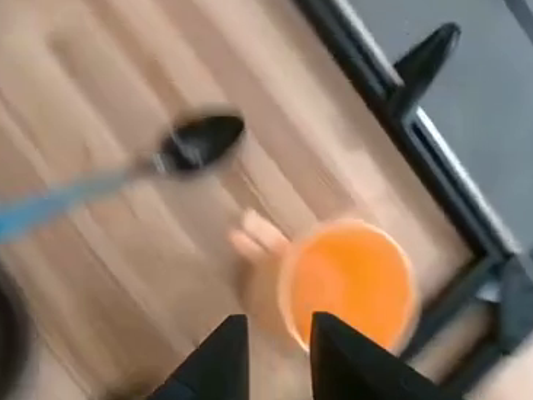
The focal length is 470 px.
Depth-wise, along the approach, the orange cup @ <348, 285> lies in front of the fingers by 17.6 cm.
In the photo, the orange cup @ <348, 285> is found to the right of the gripper.
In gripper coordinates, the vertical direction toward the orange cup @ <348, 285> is down.
